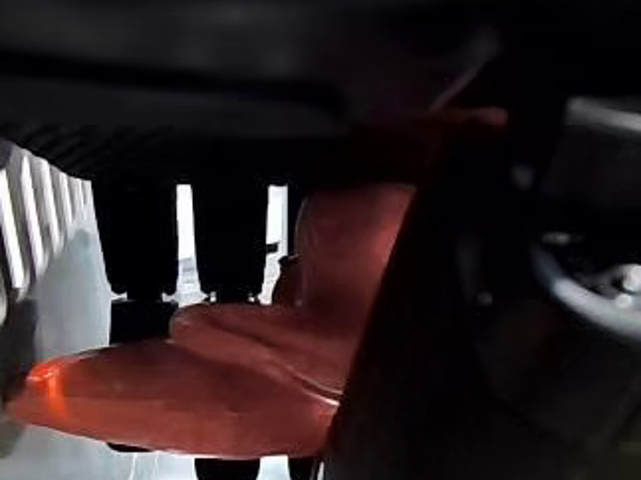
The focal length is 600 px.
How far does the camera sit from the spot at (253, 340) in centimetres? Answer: It's about 9.9 centimetres away.
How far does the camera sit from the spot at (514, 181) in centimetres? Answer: It's about 5.4 centimetres away.
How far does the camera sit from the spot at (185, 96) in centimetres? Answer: It's about 5.7 centimetres away.
